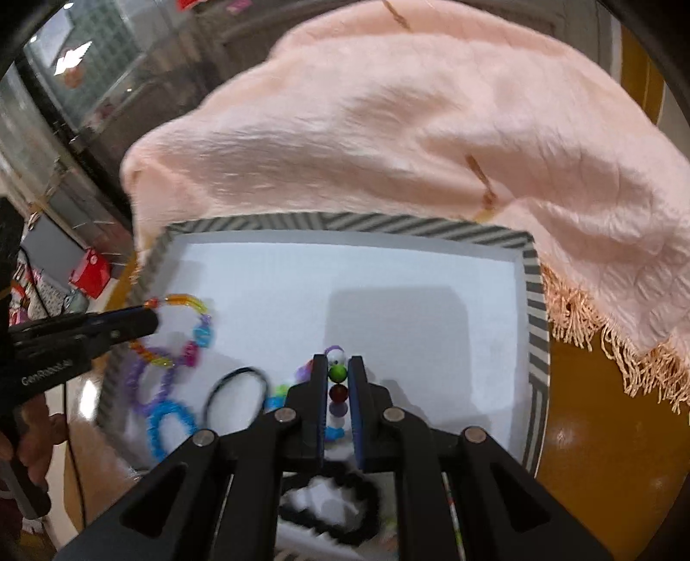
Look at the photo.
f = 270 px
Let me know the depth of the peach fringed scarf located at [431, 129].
16.2 cm

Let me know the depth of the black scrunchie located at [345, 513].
12.0 cm

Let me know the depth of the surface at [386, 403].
8.6 cm

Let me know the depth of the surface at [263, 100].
16.7 cm

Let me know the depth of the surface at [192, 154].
20.7 cm

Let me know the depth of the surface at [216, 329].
20.2 cm

